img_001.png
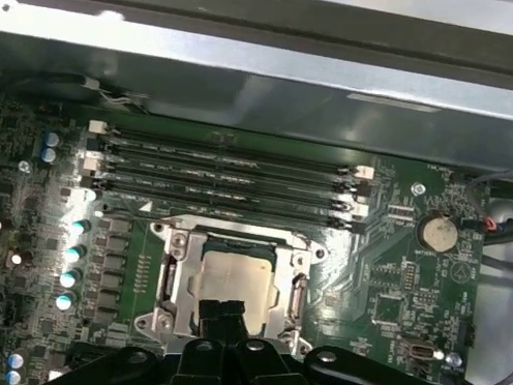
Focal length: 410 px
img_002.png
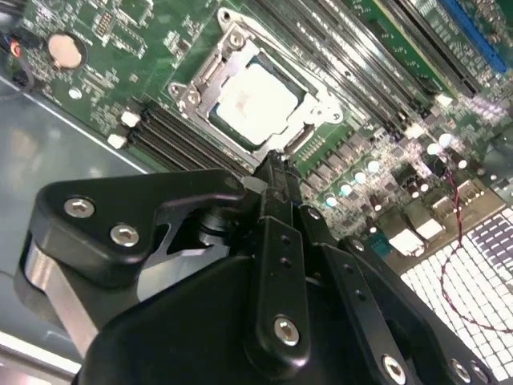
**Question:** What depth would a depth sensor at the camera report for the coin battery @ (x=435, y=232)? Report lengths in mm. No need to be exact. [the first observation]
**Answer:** 233 millimeters

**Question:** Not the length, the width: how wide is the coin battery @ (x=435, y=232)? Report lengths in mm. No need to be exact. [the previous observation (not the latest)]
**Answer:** 23 millimeters

